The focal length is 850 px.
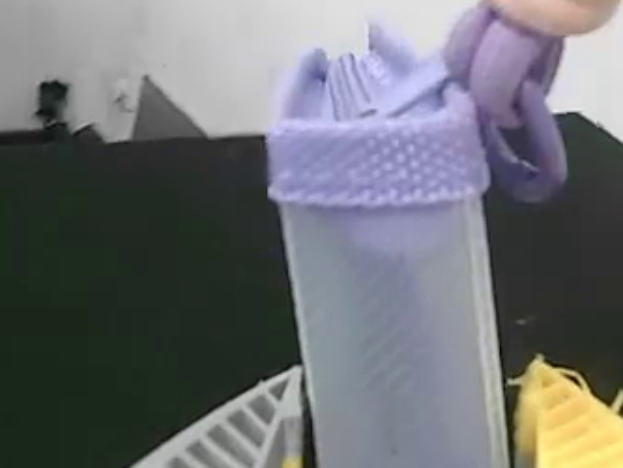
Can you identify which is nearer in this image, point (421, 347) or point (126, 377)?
point (421, 347)

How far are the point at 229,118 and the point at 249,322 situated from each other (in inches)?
38.80

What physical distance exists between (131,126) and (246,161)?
1.20m

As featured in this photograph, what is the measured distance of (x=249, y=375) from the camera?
1.233 ft

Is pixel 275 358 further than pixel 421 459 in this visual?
Yes

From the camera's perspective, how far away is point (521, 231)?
506 mm

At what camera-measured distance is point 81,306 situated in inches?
15.67

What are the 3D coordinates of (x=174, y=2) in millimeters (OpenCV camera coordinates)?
(-235, -395, 1445)

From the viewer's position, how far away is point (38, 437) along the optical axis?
337 millimetres

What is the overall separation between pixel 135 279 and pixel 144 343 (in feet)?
0.14

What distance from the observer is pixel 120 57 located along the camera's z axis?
1.66m

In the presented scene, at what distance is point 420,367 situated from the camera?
14.2 centimetres

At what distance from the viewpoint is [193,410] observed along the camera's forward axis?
1.169 feet

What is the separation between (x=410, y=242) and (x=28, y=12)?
1.86m

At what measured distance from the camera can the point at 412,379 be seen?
142mm

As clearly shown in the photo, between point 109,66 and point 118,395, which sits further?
point 109,66

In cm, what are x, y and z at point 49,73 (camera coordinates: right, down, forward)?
(-58.1, -35.7, 191.1)

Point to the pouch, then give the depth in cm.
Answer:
(388, 364), 14.2 cm
